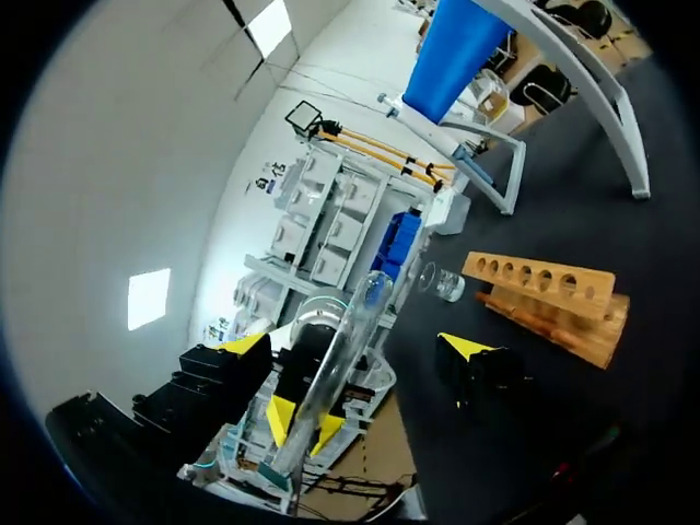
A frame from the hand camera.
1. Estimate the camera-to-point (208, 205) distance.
7.1 ft
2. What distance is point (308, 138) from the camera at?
5.3 ft
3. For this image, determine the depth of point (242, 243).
7.9 ft
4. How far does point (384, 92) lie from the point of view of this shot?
7.5 ft
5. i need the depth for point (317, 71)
7.4 ft
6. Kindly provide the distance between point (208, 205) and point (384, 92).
8.1 ft
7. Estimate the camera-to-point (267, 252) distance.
7.9 ft
